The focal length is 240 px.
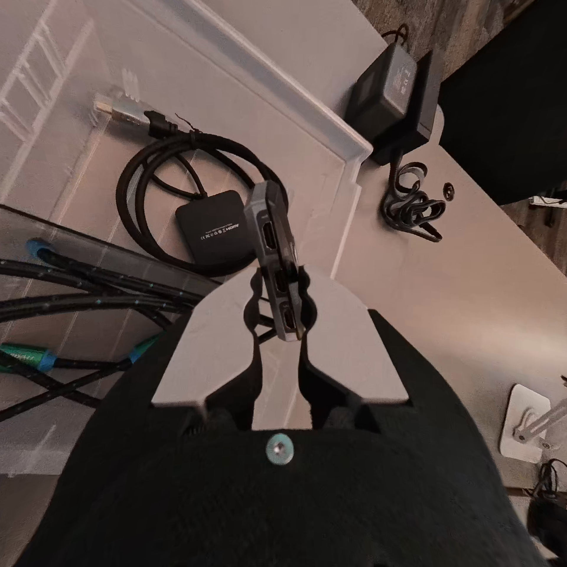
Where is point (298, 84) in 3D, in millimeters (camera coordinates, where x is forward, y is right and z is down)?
(163, 10, -136)

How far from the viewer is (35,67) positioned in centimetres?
12.7

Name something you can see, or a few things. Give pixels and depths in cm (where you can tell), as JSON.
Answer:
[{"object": "black power brick", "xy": [395, 92], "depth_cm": 25.9}, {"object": "grey HDMI switch", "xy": [272, 232], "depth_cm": 12.1}, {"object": "clear bin", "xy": [306, 101]}, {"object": "black square adapter box", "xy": [214, 226], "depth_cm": 21.8}, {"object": "bundled black cord", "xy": [410, 205]}, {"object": "coiled black cable", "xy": [138, 184]}]

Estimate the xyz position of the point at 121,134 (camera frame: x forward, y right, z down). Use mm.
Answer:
(204, -139, -128)

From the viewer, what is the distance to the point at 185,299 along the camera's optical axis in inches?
5.12

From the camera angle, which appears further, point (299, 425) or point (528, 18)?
point (528, 18)

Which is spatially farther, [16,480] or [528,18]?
[528,18]

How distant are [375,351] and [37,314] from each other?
0.428 feet

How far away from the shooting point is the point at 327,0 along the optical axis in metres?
0.289

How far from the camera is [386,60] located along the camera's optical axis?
10.24 inches

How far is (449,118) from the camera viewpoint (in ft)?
1.645

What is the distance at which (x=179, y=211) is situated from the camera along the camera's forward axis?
0.689 feet

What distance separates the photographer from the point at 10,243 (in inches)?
6.85

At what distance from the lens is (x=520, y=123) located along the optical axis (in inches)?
19.32

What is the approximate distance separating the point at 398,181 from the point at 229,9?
27.1 centimetres

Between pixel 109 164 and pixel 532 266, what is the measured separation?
2.840 feet

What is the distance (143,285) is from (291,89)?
0.525ft

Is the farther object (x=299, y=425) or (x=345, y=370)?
(x=299, y=425)
